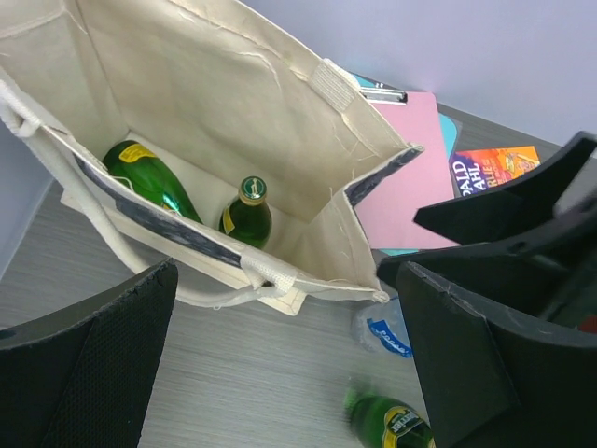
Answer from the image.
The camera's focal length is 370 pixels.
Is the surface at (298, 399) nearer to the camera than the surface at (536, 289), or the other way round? The surface at (536, 289).
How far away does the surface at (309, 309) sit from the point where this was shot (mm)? 521 mm.
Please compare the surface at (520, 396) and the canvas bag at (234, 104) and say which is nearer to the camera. The surface at (520, 396).
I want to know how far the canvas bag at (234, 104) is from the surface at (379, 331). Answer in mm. 293 mm.
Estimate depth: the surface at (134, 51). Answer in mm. 379 mm.
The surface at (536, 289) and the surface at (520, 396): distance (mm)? 120 mm.
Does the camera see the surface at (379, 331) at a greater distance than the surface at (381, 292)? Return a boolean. True
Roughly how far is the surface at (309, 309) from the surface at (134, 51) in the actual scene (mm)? 381 mm.
